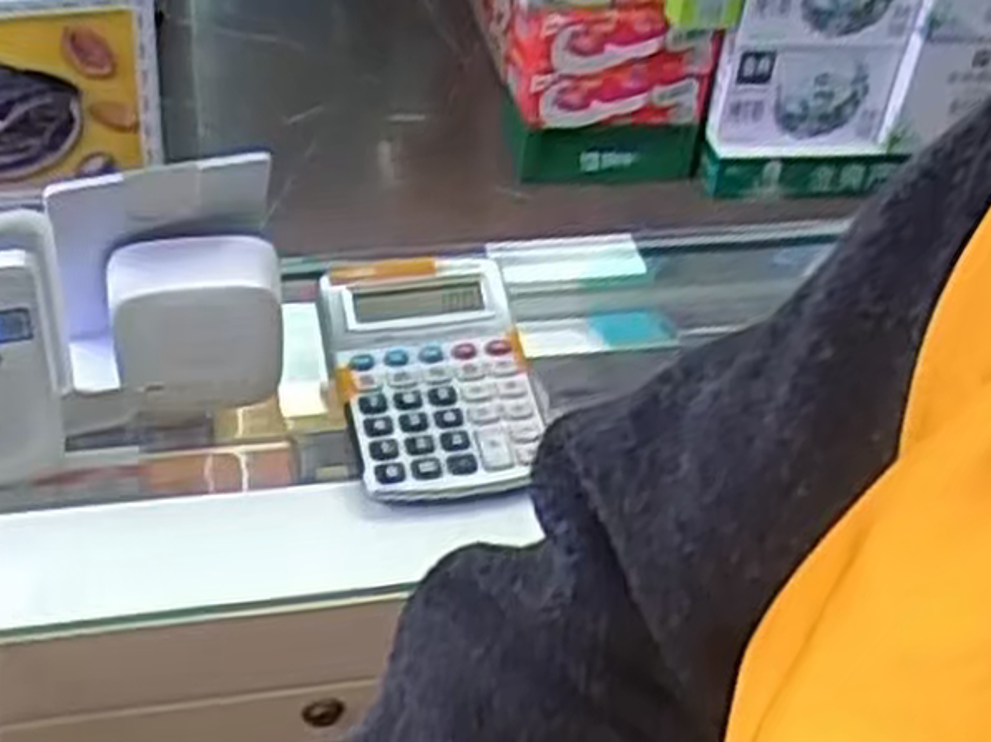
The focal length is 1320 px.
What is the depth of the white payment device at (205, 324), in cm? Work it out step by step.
Endpoints: (192, 237), (192, 412)
Physical span ≈ 9.3 cm
Span in the image = 412 - 237 = 175 px
Depth = focal length × physical span / span in the image = 1320 × 9.3 / 175 = 70.1 cm
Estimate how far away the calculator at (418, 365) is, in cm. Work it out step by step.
Endpoints: (431, 257), (431, 501)
Physical span ≈ 13.6 cm
Span in the image = 501 - 257 = 244 px
Depth = focal length × physical span / span in the image = 1320 × 13.6 / 244 = 73.6 cm
